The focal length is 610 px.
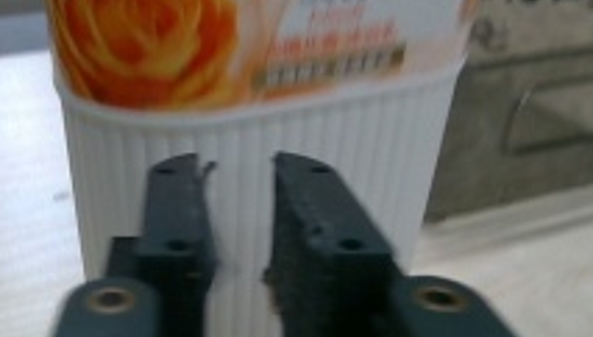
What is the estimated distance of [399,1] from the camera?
12.7cm

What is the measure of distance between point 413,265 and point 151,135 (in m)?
0.17

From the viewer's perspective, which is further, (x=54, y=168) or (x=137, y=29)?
(x=54, y=168)

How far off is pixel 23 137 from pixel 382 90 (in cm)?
25.5

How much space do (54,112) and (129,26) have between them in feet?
0.86

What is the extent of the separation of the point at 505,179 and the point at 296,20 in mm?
193

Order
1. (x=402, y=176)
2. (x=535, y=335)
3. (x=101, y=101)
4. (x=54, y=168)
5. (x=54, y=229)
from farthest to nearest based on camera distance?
(x=54, y=168) → (x=54, y=229) → (x=535, y=335) → (x=402, y=176) → (x=101, y=101)

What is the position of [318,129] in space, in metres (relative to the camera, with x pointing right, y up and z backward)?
(0.004, 0.008, -0.121)

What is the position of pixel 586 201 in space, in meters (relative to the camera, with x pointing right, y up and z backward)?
(0.135, -0.016, -0.315)

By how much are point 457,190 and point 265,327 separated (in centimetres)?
14.9

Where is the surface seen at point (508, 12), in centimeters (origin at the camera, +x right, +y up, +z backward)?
(12.6, 9.5, -39.3)

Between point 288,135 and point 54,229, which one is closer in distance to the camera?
point 288,135

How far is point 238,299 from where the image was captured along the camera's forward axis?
14.0 centimetres

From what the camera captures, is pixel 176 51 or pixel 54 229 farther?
pixel 54 229

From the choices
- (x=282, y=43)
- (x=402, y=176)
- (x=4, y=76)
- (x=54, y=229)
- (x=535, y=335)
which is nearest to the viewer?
(x=282, y=43)

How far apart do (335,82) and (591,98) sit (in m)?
0.21

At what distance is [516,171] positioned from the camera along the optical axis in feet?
0.94

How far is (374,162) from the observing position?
5.54 inches

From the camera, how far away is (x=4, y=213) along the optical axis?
0.845 ft

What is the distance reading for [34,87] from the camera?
0.37m

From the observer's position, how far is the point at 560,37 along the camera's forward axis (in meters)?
0.37

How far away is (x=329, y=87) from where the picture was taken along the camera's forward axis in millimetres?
115

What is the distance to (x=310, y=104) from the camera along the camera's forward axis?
11.5cm
